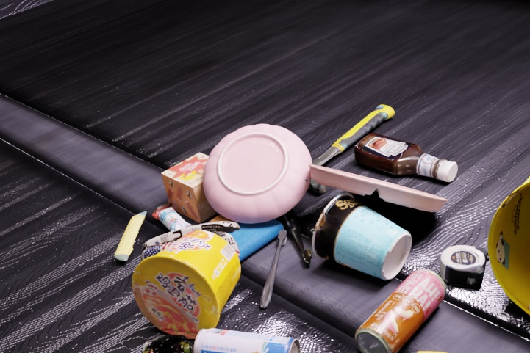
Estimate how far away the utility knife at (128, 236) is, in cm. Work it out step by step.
Edges: (143, 211), (120, 261)
Physical span across the view ≈ 9.8 cm
Span in pixels = √((143 − 120)² + (261 − 211)²) = 55 px
Focal length ≈ 670 px
Distance = focal length × physical span ÷ span in pixels = 670 × 9.8 ÷ 55 = 119.4 cm
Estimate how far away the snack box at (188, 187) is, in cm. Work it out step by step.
Edges: (190, 156), (199, 223)
Physical span across the view ≈ 12.2 cm
Span in pixels = √((199 − 190)² + (223 − 156)²) = 68 px
Distance = focal length × physical span ÷ span in pixels = 670 × 12.2 ÷ 68 = 120.2 cm
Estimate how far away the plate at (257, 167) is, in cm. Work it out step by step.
Edges: (203, 174), (310, 173)
Physical span across the view ≈ 18.0 cm
Span in pixels = √((310 − 203)² + (174 − 173)²) = 107 px
Distance = focal length × physical span ÷ span in pixels = 670 × 18.0 ÷ 107 = 112.7 cm
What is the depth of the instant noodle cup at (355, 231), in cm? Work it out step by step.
Edges: (318, 218), (405, 262)
Physical span across the view ≈ 14.7 cm
Span in pixels = √((405 − 318)² + (262 − 218)²) = 97 px
Distance = focal length × physical span ÷ span in pixels = 670 × 14.7 ÷ 97 = 101.5 cm
